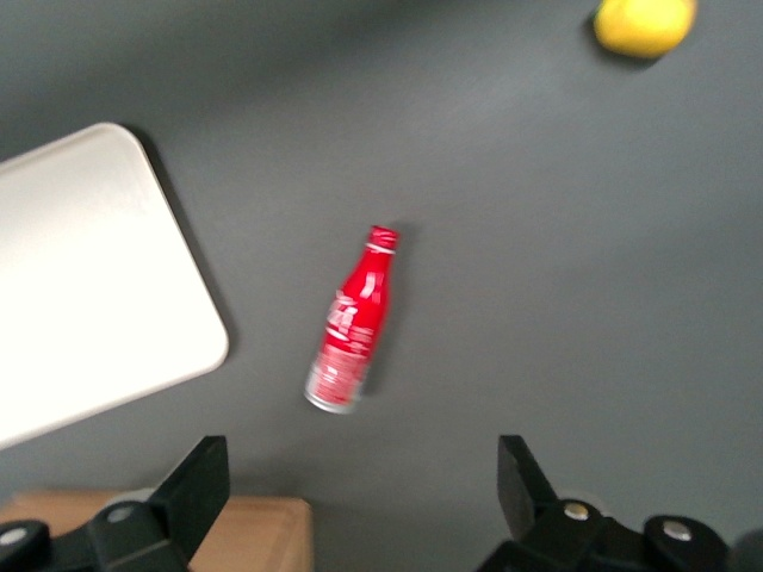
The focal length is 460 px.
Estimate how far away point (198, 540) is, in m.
0.120
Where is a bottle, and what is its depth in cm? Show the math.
Pixel: (352, 319)
Edges: (329, 411), (388, 227)
Apparent size = √((388 − 329)² + (411 − 227)²) = 193 px
Real size ≈ 18.9 cm
Depth = focal length × real size / apparent size = 460 × 18.9 / 193 = 45.0 cm
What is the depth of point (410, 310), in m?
0.480
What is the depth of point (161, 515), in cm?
10.4
